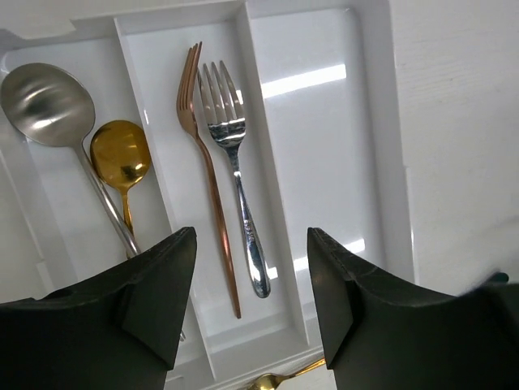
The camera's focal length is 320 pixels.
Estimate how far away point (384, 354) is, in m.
0.061
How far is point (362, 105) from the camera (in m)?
0.266
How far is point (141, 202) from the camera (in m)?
0.235
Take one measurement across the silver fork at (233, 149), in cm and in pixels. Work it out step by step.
Physical span ≈ 19.0 cm
Endpoints: (211, 62), (269, 293)
Apparent span = √((269 − 211)² + (293 − 62)²) = 238 px
